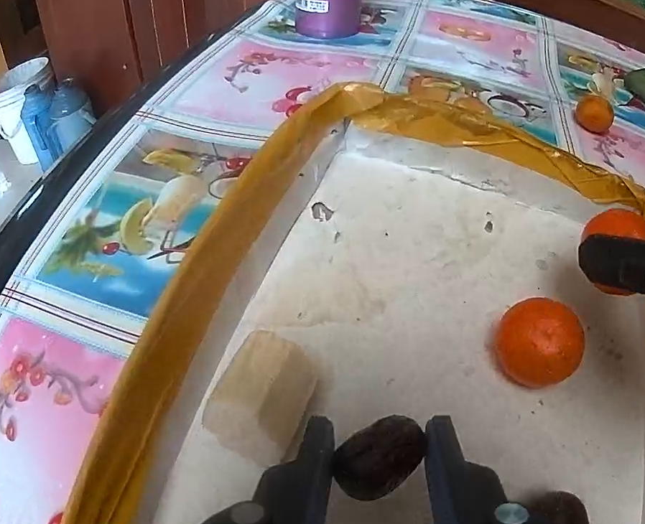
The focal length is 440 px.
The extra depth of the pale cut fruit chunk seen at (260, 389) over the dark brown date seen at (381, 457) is 2.4 centimetres.
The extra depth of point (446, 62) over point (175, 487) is 21.8 centimetres.
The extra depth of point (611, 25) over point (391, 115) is 67.1 centimetres.
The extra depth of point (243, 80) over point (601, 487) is 18.7 centimetres.
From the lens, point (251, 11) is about 39.3 centimetres away.
